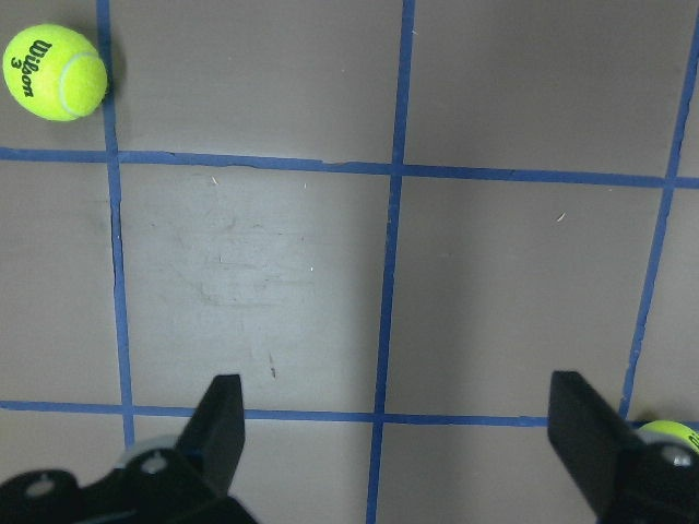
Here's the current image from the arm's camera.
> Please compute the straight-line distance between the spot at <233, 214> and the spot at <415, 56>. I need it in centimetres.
roughly 20.1 cm
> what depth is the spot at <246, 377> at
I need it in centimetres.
roughly 48.1 cm
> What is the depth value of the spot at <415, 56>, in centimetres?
roughly 41.3 cm
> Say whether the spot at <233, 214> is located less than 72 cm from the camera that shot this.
yes
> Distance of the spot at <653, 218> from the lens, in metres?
roughly 0.453 m
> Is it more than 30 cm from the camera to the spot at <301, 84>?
yes
